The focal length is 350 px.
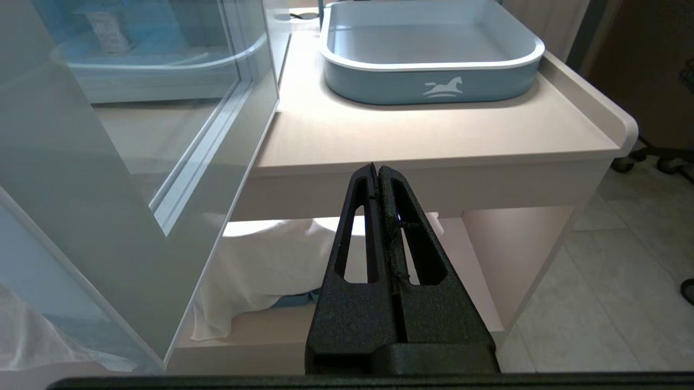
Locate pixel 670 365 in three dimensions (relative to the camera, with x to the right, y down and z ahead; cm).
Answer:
(97.9, 51.2, 106.3)

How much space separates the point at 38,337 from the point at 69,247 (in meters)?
0.847

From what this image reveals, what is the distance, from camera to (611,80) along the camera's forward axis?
79.27 inches

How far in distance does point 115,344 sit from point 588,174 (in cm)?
53.5

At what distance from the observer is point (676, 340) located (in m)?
1.156

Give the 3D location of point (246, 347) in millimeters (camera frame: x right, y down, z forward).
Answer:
(-224, 334, 777)

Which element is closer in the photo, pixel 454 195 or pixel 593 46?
pixel 454 195

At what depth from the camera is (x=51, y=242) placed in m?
0.147

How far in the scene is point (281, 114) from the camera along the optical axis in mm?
507

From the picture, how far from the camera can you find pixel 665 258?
1.365m

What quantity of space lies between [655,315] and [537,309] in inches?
16.05

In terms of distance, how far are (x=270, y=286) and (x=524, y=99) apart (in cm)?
59.3

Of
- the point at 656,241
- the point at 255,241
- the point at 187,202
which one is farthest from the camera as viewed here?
the point at 656,241

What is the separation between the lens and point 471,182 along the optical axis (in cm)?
45.8

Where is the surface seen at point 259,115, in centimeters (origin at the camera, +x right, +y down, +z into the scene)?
(-10.8, -10.0, 43.0)

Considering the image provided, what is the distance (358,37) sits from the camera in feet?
2.327

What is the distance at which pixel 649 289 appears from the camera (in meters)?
1.280

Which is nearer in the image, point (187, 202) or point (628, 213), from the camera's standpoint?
point (187, 202)

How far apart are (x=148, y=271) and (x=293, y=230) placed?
19.20 inches

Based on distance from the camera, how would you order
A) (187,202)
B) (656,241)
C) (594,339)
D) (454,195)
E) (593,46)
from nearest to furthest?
(187,202)
(454,195)
(594,339)
(656,241)
(593,46)

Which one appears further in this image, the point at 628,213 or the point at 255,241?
the point at 628,213

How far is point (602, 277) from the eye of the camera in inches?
51.72

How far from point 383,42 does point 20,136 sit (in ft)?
2.125
